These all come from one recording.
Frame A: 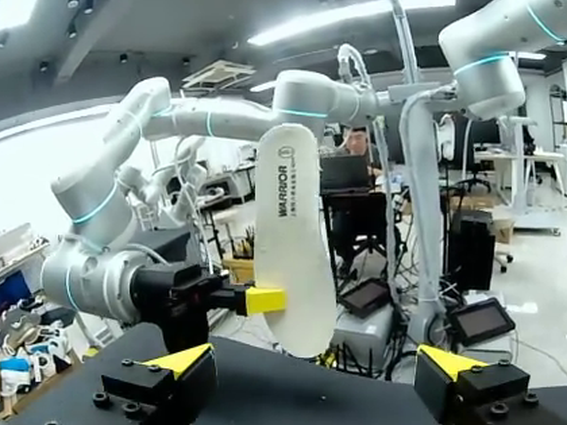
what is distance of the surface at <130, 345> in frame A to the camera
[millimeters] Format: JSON {"value_mm": 537}
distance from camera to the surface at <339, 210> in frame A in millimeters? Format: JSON {"value_mm": 1688}
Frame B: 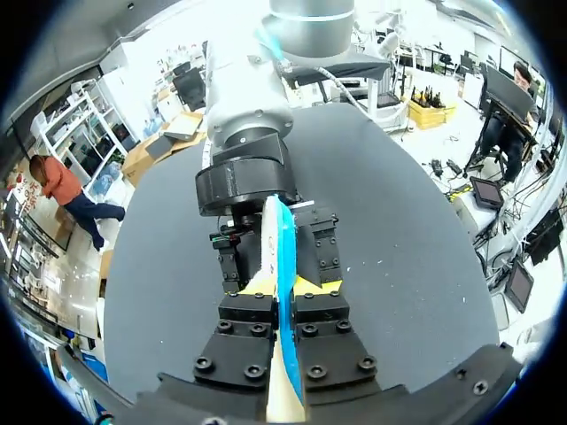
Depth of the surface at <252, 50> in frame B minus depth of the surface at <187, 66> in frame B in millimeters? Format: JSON {"value_mm": -1876}
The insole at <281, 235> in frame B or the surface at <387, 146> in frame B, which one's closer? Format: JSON {"value": "insole at <281, 235> in frame B"}
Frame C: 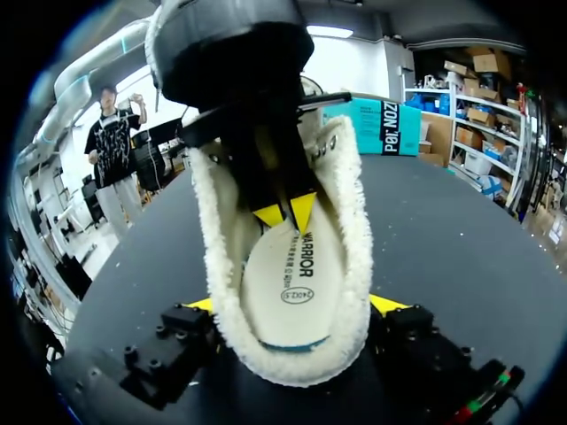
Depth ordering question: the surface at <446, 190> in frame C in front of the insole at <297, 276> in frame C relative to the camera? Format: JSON {"value": false}
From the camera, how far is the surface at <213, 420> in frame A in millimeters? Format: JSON {"value_mm": 320}
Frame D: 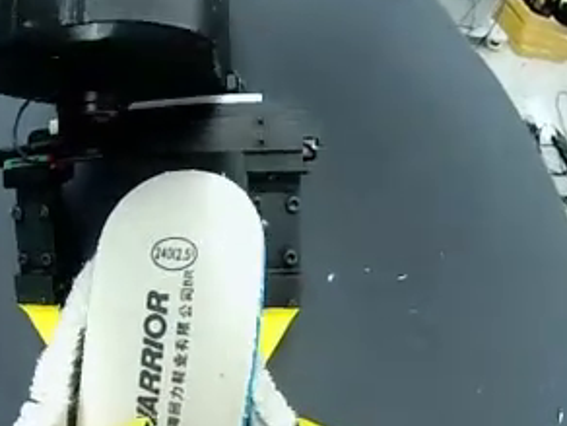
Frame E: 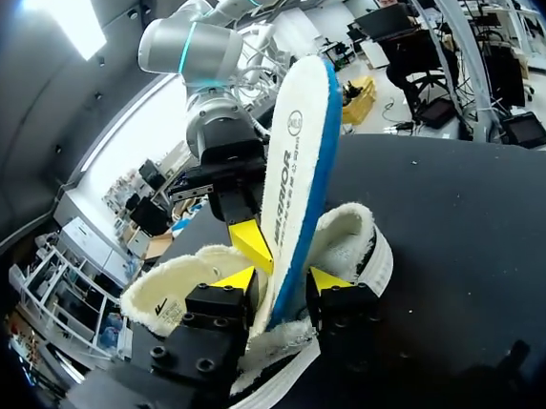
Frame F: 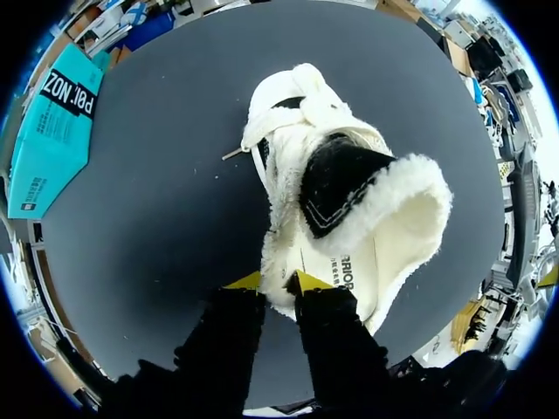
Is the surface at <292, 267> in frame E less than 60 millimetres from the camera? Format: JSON {"value": false}
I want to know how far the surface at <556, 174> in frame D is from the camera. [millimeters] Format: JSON {"value_mm": 1341}
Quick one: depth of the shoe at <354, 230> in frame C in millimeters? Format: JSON {"value_mm": 81}
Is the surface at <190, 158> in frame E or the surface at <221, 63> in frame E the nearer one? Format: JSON {"value": "surface at <221, 63> in frame E"}
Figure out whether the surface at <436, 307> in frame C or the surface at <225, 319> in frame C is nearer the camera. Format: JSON {"value": "surface at <225, 319> in frame C"}
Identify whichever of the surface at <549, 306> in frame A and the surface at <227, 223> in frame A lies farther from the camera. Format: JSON {"value": "surface at <227, 223> in frame A"}
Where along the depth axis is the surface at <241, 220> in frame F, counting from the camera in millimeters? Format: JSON {"value_mm": 169}
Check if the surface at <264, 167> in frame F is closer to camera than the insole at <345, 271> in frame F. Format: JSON {"value": false}
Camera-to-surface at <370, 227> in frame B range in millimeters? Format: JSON {"value_mm": 221}
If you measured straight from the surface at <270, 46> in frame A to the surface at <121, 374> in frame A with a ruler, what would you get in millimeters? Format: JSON {"value_mm": 5395}
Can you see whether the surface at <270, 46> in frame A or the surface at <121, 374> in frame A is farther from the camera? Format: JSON {"value": "surface at <270, 46> in frame A"}
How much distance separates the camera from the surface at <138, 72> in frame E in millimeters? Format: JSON {"value_mm": 2851}
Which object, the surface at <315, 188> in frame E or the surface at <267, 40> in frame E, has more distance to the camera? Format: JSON {"value": "surface at <267, 40> in frame E"}
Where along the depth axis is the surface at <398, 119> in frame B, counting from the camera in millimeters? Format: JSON {"value_mm": 1353}
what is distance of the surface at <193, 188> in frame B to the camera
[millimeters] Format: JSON {"value_mm": 350}
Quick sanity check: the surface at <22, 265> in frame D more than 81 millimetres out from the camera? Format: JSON {"value": true}
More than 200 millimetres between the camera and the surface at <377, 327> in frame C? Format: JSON {"value": false}
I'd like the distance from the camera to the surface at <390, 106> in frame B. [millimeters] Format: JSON {"value_mm": 1241}
